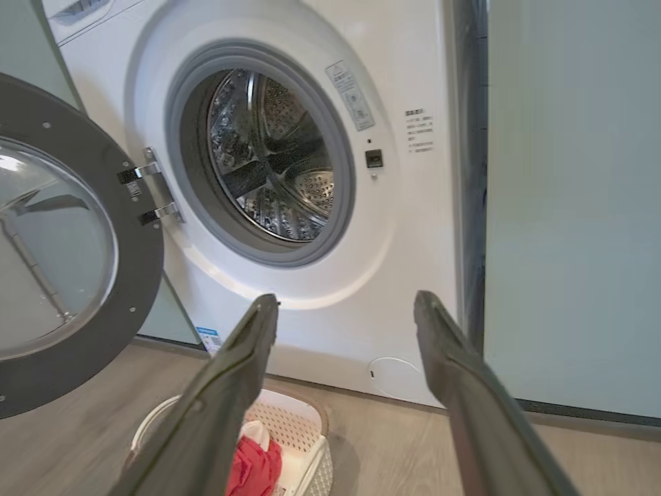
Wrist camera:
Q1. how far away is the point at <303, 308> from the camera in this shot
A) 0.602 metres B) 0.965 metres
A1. A

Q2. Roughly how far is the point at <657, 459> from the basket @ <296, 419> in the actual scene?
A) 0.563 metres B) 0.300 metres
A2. A

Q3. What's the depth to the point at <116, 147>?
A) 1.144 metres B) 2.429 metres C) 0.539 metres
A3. C

